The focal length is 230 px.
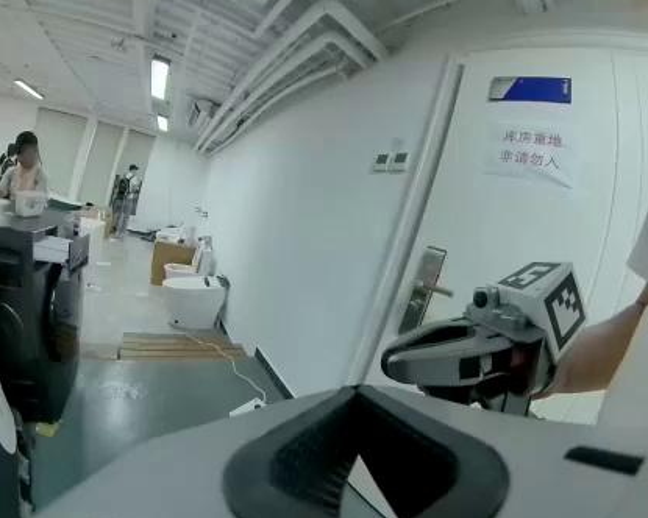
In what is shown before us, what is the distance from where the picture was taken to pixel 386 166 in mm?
1033

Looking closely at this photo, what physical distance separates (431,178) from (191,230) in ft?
11.602

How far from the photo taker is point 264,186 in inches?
85.72

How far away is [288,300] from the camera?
1534mm

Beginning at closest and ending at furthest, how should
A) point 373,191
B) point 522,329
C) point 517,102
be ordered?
point 522,329 → point 517,102 → point 373,191

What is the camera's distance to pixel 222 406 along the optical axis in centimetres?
121.3

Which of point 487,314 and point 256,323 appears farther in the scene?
point 256,323

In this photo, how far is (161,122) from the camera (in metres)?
3.688

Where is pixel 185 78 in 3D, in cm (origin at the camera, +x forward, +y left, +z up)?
(251.4, 191.2, 239.8)

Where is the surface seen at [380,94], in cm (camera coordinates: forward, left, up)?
(115.0, -29.7, 93.9)

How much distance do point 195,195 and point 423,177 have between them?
5079 mm

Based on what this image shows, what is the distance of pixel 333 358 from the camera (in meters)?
1.118

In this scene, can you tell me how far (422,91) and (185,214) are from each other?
5.071 meters

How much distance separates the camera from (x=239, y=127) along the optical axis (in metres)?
3.365

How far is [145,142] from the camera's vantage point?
4.133 metres

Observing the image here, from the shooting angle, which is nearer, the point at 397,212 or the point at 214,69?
the point at 397,212

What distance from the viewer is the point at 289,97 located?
2189 millimetres

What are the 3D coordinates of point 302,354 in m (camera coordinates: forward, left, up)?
(1.331, 0.136, -0.567)

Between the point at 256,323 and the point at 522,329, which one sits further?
the point at 256,323

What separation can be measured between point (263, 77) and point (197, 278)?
2172 millimetres

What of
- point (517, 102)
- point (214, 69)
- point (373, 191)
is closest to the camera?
point (517, 102)

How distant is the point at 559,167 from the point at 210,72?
11.368 ft

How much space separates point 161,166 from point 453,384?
578.4 cm
